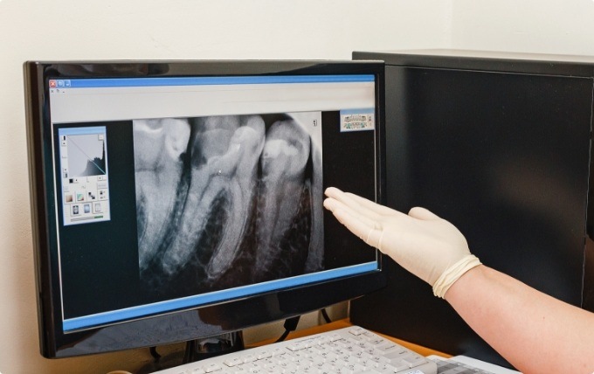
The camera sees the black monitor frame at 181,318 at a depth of 1.31 m.
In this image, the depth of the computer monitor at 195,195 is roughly 1.31 m.
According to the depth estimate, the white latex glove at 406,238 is 1.29 m from the camera.
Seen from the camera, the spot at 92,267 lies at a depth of 1.25 m.
